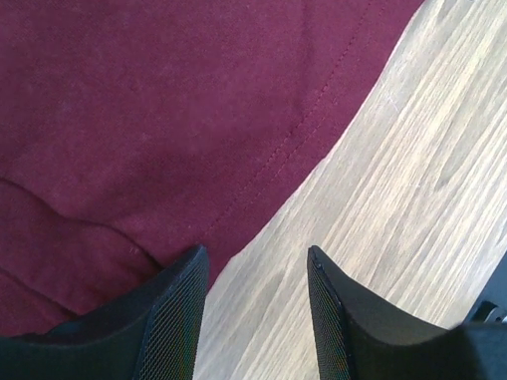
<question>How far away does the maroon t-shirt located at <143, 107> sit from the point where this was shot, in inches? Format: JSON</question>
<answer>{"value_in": 4.8}</answer>
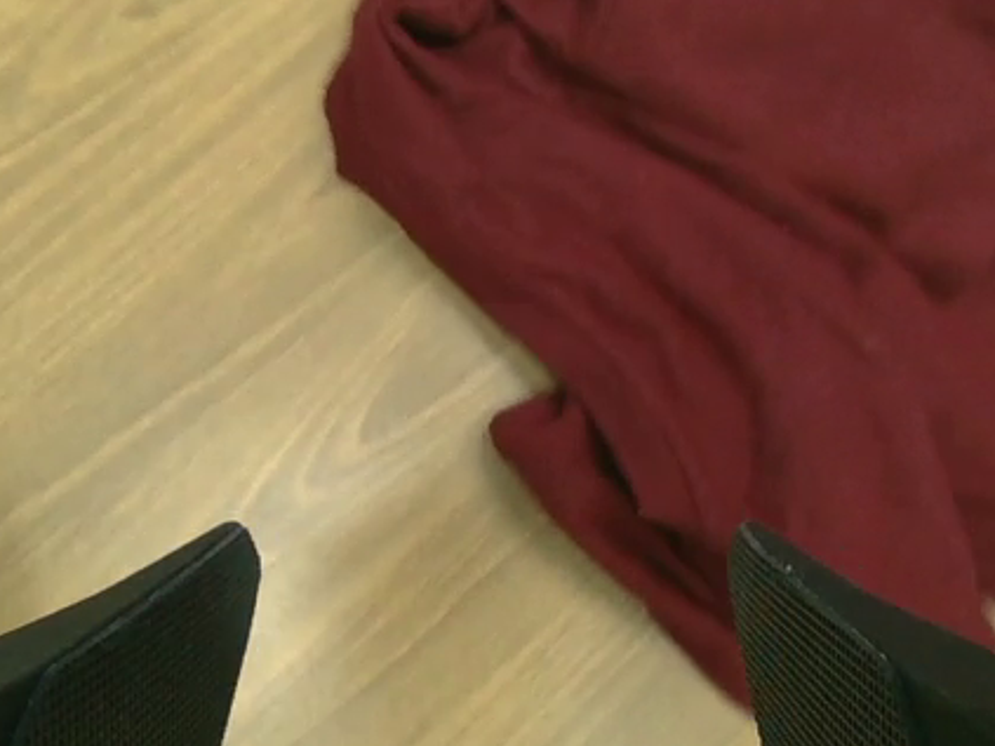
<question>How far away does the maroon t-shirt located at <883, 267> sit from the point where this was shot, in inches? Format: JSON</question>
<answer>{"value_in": 13.4}</answer>
